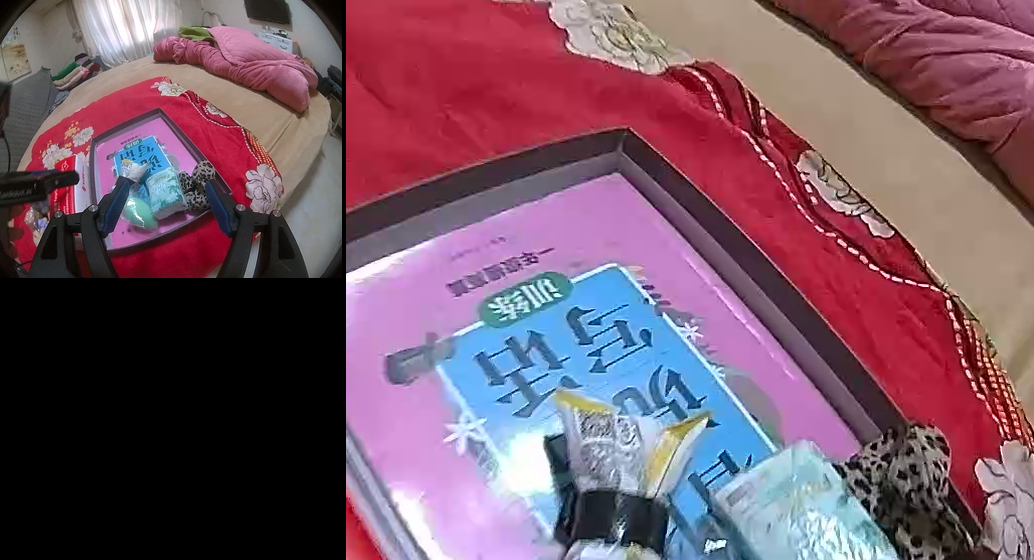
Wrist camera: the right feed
<question>what depth is the spot at (553, 72) at
Tell me briefly.</question>
<answer>Roughly 16.4 inches.</answer>
<question>What's the z-distance of the spot at (431, 73) from the camera? Tell me briefly.</question>
<answer>Looks like 15.5 inches.</answer>
<question>For the log: distance between the spot at (431, 73) and the red floral blanket at (348, 58)? Answer in a sentence.</question>
<answer>They're about 2.9 inches apart.</answer>
<question>I want to know how far the spot at (448, 227) is from the camera. Tell me briefly.</question>
<answer>Roughly 12.1 inches from the viewpoint.</answer>
<question>For this photo, is the red floral blanket at (348, 58) or the spot at (724, 494) closer to the camera? Answer in a sentence.</question>
<answer>The spot at (724, 494) is closest.</answer>
